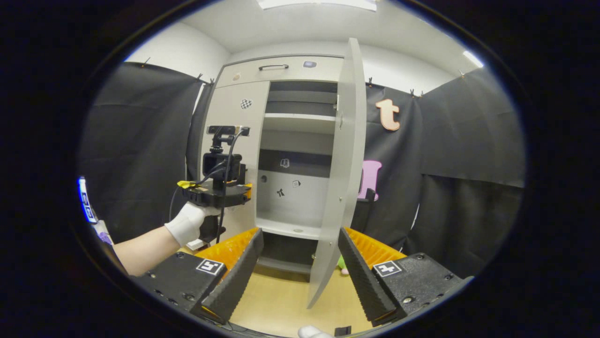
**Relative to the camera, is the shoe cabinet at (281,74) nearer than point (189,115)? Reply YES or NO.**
YES

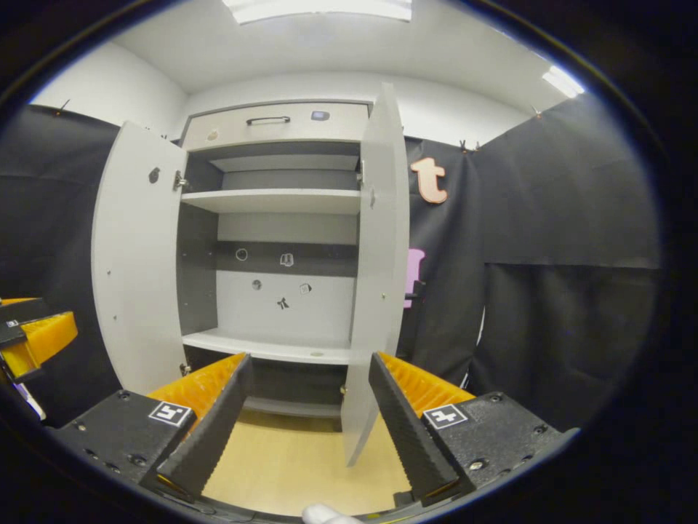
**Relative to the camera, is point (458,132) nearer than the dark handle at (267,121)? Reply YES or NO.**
NO

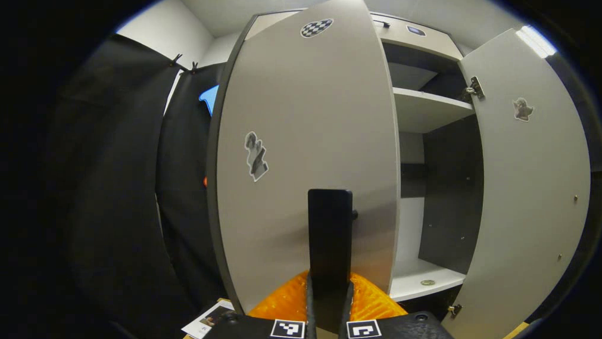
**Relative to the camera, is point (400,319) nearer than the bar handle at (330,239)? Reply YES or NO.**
YES

